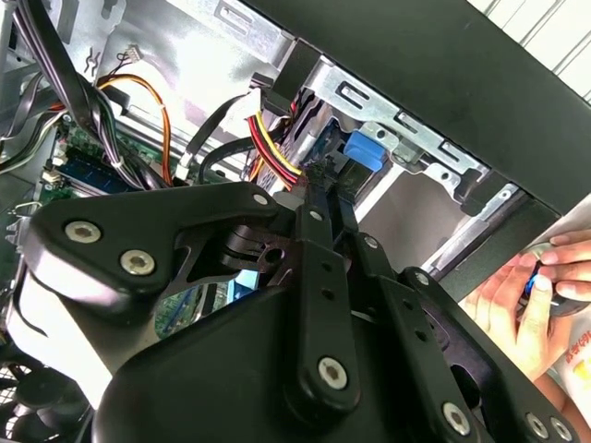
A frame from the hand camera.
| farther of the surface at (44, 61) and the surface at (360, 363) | the surface at (44, 61) |
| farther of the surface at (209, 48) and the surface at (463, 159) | the surface at (209, 48) |
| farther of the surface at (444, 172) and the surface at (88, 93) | the surface at (88, 93) |
